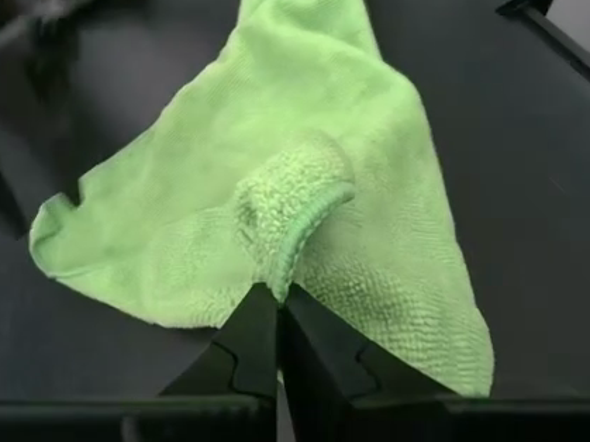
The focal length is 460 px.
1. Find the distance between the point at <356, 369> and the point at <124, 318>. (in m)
Around 0.222 m.
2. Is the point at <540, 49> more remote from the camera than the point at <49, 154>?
Yep.
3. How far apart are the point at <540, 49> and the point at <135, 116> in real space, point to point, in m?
Around 0.259 m.
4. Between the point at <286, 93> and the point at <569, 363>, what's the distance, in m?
Around 0.189 m.
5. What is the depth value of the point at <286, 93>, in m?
Around 0.259 m.
